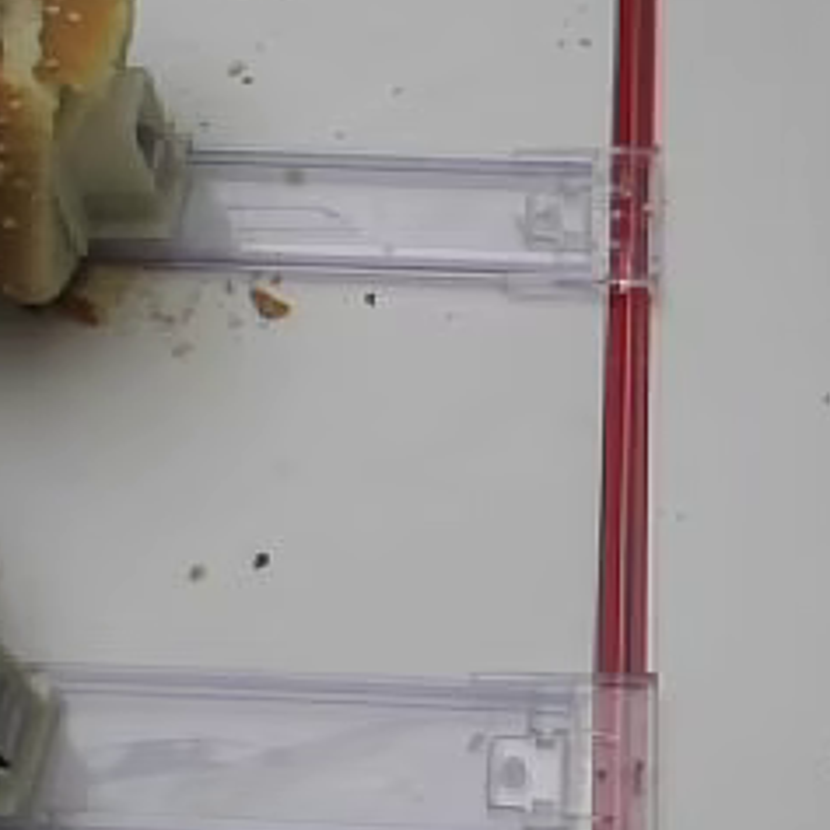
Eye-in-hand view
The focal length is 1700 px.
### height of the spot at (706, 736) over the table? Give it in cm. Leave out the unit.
0.0

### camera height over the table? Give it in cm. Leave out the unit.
33.7

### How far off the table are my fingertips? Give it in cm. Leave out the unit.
22.1

